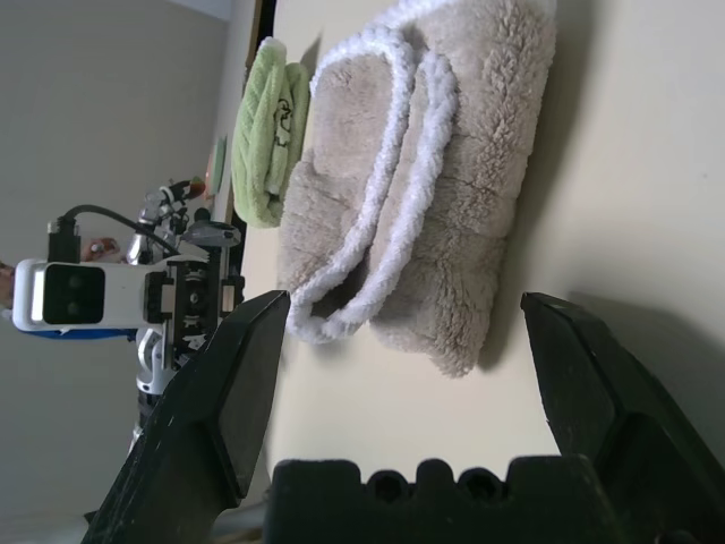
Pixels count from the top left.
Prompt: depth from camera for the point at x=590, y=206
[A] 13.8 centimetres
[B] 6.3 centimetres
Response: [A] 13.8 centimetres

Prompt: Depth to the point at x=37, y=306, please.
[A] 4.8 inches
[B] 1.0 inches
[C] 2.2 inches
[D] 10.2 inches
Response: [D] 10.2 inches

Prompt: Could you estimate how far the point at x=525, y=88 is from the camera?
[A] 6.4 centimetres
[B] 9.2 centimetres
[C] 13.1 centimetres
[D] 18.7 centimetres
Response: [C] 13.1 centimetres

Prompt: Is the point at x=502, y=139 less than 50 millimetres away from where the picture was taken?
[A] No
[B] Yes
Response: [A] No

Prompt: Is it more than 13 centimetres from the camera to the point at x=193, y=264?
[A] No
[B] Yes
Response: [B] Yes

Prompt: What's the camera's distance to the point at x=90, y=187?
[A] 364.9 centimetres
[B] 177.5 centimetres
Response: [B] 177.5 centimetres

